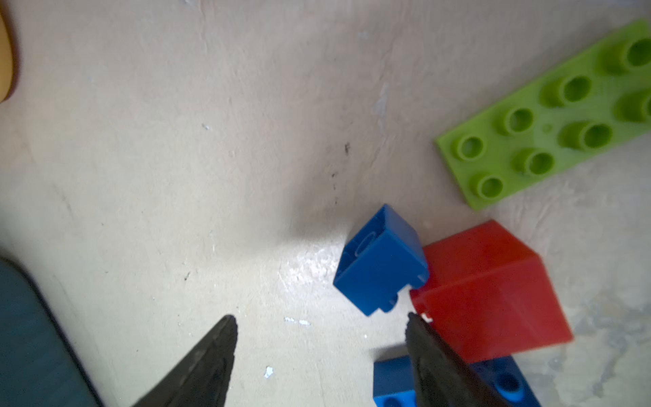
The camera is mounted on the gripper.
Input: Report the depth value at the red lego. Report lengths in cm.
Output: 7.9
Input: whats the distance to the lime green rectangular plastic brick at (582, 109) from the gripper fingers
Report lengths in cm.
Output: 12.0
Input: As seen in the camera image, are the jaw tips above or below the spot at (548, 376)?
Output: above
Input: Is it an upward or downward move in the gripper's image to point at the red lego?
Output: up
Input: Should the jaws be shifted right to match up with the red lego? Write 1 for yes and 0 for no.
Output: 1
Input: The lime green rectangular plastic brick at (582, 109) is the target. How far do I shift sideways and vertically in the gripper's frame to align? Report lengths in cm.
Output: right by 8.7 and up by 7.9
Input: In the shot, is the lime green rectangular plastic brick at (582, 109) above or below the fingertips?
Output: above
